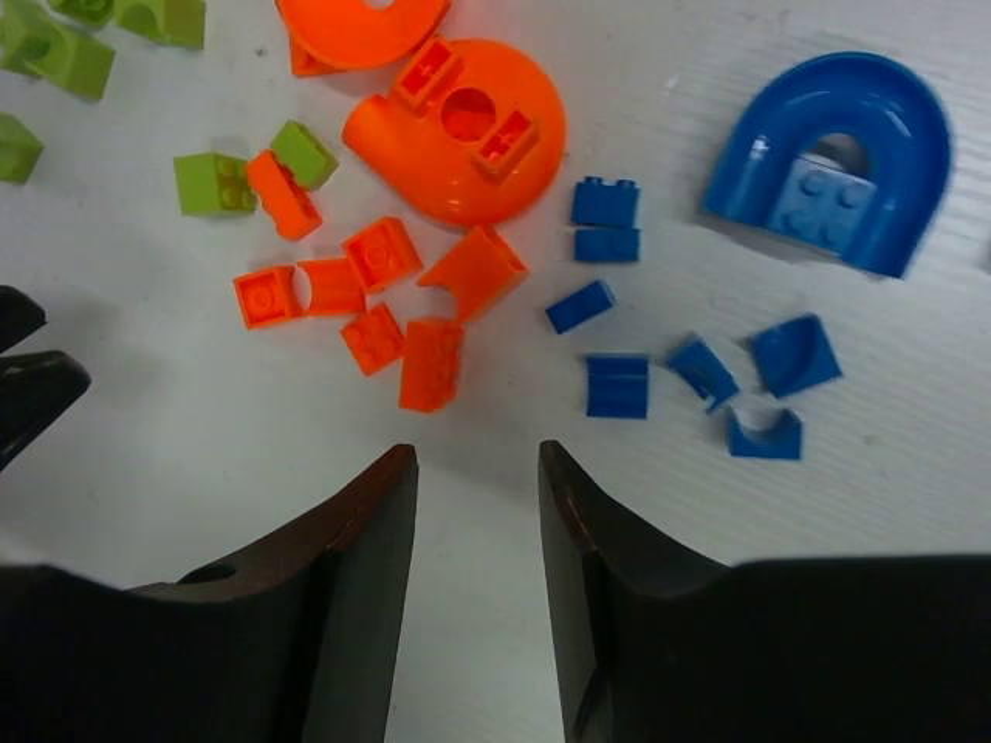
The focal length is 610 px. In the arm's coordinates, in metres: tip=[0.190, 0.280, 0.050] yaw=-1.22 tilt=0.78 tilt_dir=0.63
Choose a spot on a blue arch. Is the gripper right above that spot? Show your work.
Blue arch: pixel (830, 87)
Where the gripper would land: (506, 429)
Offset right in the image ≈ 0.076 m
Offset up in the image ≈ 0.081 m
Image right, in the arm's axes = (cos(yaw), sin(yaw)) = (cos(-1.22), sin(-1.22)) = (0.344, -0.939)
Image up, in the arm's axes = (-sin(yaw), cos(yaw)) = (0.939, 0.344)
Move = offset right × image right + offset up × image up = 0.076 × (0.344, -0.939) + 0.081 × (0.939, 0.344) = (0.102, -0.043) m
Target = tip + move = (0.190, 0.280) + (0.102, -0.043) = (0.292, 0.237) m
Distance to move = √(0.102² + (-0.043)²) = 0.111 m
Lined up (within 0.02 m)? 0.111 ≥ 0.02, so no
